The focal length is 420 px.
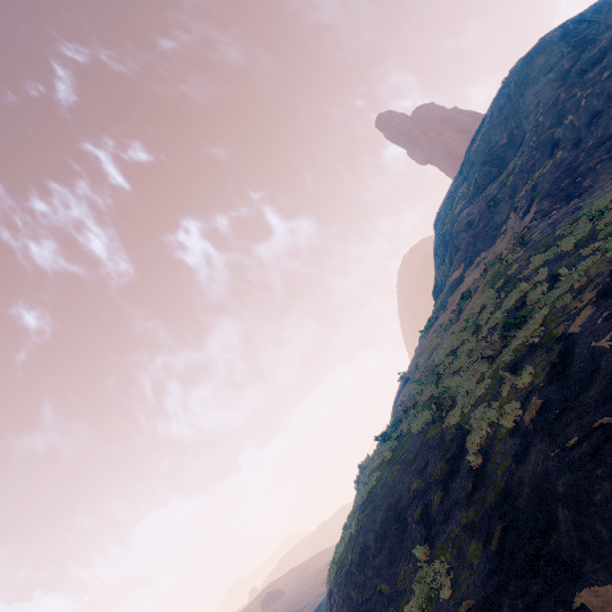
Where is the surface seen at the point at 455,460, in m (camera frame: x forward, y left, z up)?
(13.95, -4.59, -4.73)

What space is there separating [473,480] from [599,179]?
795 inches

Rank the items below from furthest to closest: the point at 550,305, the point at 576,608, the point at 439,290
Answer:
the point at 439,290, the point at 550,305, the point at 576,608

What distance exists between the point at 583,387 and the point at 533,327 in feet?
11.3

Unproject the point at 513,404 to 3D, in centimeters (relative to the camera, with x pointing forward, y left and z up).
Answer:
(1221, -560, -261)

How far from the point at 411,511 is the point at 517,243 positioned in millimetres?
17429

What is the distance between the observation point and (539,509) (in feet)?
31.8

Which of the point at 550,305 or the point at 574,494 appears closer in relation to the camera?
the point at 574,494

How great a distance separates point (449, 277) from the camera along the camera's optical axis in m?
39.2

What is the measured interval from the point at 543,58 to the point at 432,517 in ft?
145

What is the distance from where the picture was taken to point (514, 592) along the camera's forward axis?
9455mm

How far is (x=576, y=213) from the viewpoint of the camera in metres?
21.7

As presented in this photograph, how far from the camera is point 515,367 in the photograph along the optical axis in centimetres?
1342

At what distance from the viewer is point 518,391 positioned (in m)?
12.4

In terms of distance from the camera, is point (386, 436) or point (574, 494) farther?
point (386, 436)

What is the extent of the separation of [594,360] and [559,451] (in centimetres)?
242

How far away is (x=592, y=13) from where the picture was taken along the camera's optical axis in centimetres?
3798

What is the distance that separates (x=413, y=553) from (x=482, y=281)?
54.8ft

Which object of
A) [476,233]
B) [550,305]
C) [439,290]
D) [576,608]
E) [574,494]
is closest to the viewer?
[576,608]

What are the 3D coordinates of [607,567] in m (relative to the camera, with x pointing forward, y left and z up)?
(8.23, -5.28, -4.56)

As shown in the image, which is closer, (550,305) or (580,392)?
(580,392)

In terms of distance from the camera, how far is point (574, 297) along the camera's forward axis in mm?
13454

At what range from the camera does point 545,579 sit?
914 cm
